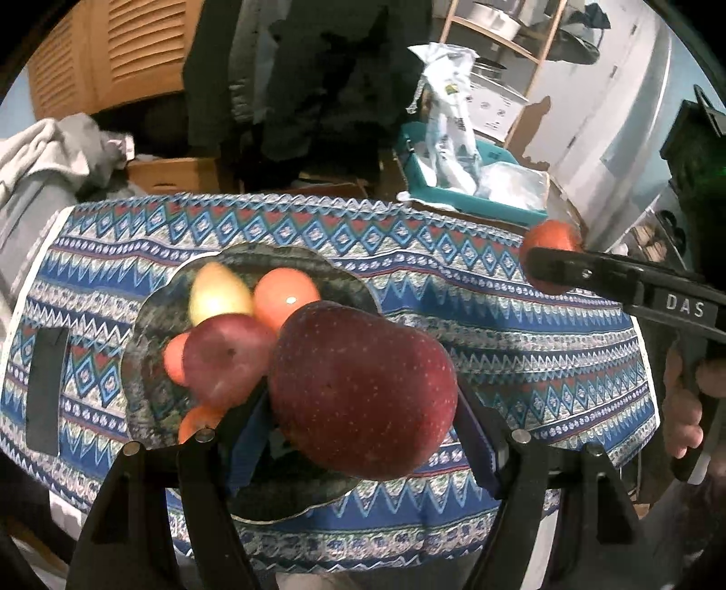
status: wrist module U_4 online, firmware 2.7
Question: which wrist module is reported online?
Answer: U_4

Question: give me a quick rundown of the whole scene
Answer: A table with a blue patterned cloth holds a dark dish of red, orange and yellow fruit, and a large dark red apple is held up in front by the black gripper. A flat black rectangular object lies on the left of the table. Behind it are dark hanging clothes, a teal basket with plastic packaging and a shelf.

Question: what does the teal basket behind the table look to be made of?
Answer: plastic

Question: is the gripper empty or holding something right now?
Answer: holding a dark red apple

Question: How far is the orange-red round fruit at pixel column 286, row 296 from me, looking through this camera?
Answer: about 22.2 cm

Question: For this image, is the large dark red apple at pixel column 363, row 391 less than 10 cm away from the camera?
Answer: yes

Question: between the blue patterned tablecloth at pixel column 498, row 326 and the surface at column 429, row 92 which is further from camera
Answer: the surface at column 429, row 92

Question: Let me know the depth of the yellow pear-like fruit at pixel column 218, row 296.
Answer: about 21.0 cm

